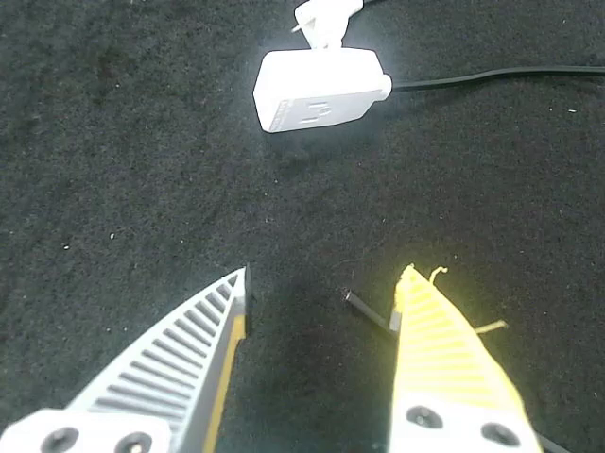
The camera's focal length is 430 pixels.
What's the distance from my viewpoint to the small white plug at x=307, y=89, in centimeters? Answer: 17.0 cm
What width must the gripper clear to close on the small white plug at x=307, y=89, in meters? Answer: 0.033 m
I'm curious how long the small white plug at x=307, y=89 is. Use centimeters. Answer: 5.9 cm
